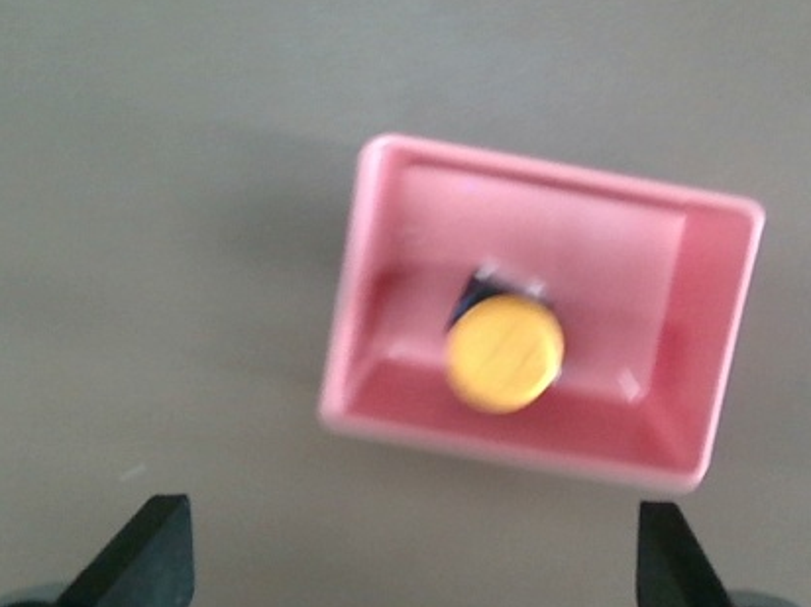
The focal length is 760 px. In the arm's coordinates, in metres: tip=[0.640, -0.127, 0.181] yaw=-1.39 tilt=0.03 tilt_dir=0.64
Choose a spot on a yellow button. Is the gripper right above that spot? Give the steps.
Yellow button: at (503, 348)
Going straight down, the gripper lands at: (450, 338)
Offset right in the picture ≈ 0.022 m
Offset up in the picture ≈ 0.014 m
Picture right, in the arm's axes = (cos(yaw), sin(yaw)) = (cos(-1.39), sin(-1.39)) = (0.180, -0.984)
Picture up, in the arm's axes = (-sin(yaw), cos(yaw)) = (0.984, 0.180)
Move = offset right · picture right + offset up · picture up = 0.022 · (0.180, -0.984) + 0.014 · (0.984, 0.180) = (0.018, -0.019) m
Goal = tip + move = (0.640, -0.127) + (0.018, -0.019) = (0.658, -0.146) m
Distance to move = √(0.018² + (-0.019)²) = 0.026 m
Lined up (within 0.02 m)? 0.026 ≥ 0.02, so no
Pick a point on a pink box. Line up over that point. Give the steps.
Pink box: at (639, 264)
Going straight down, the gripper lands at: (450, 338)
Offset right in the picture ≈ 0.085 m
Offset up in the picture ≈ 0.033 m
Picture right, in the arm's axes = (cos(yaw), sin(yaw)) = (cos(-1.39), sin(-1.39)) = (0.180, -0.984)
Picture up, in the arm's axes = (-sin(yaw), cos(yaw)) = (0.984, 0.180)
Move = offset right · picture right + offset up · picture up = 0.085 · (0.180, -0.984) + 0.033 · (0.984, 0.180) = (0.048, -0.078) m
Goal = tip + move = (0.640, -0.127) + (0.048, -0.078) = (0.688, -0.205) m
Distance to move = √(0.048² + (-0.078)²) = 0.092 m
Lined up before moving (within 0.02 m)? 0.092 ≥ 0.02, so no
